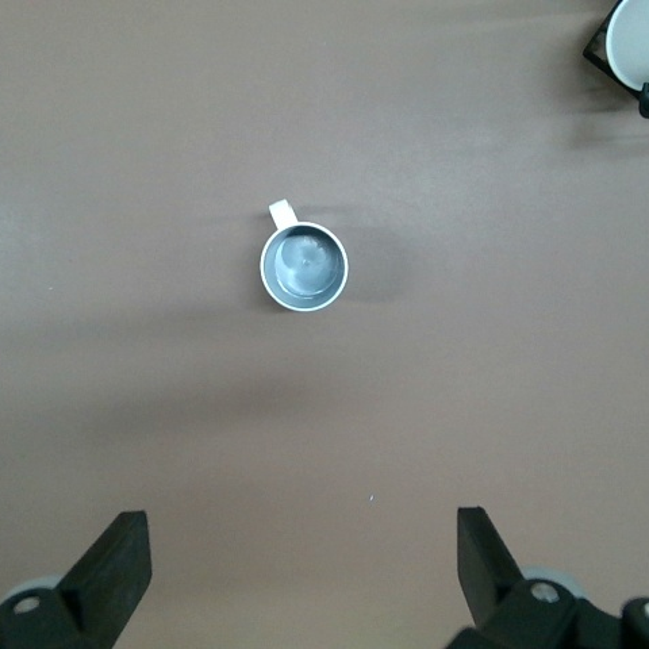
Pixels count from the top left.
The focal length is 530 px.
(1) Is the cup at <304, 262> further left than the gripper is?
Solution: Yep.
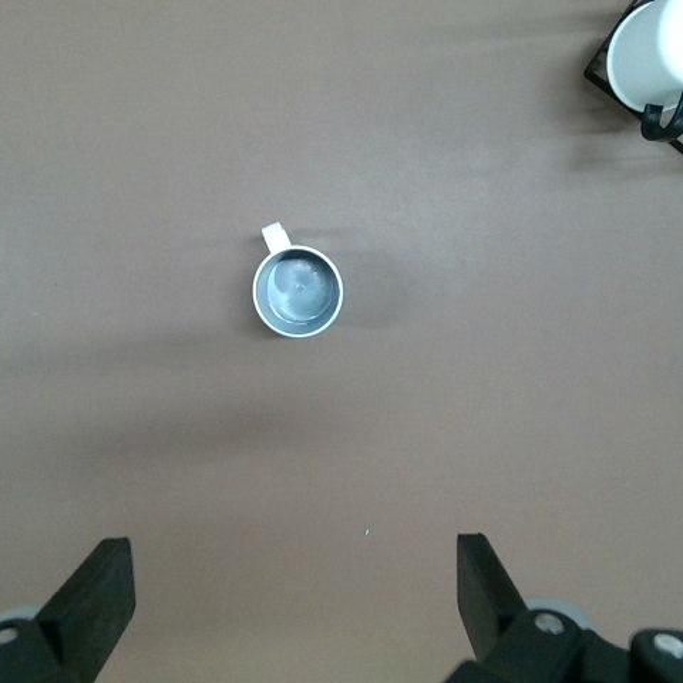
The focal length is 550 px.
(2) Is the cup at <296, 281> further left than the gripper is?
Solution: Yep.
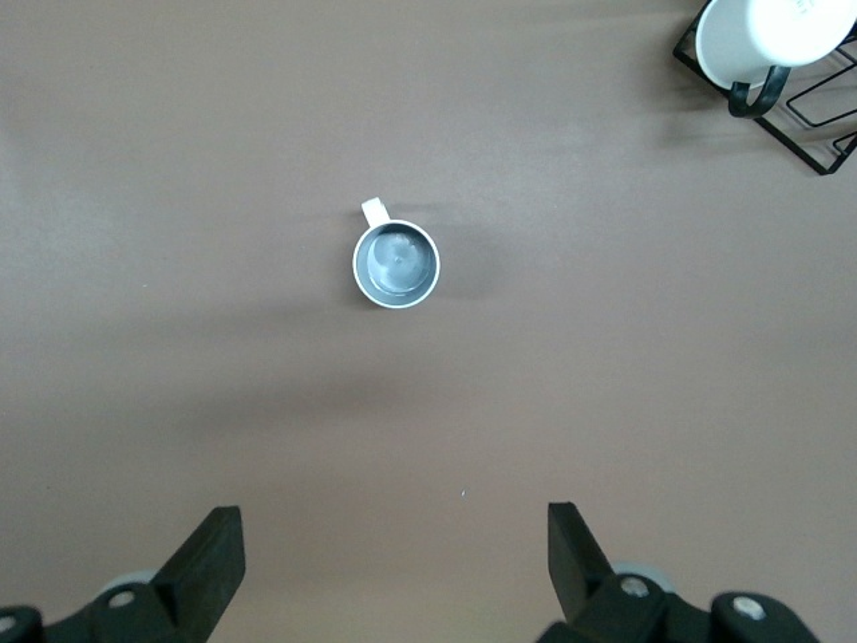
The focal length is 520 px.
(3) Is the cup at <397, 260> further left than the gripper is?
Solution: Yep.
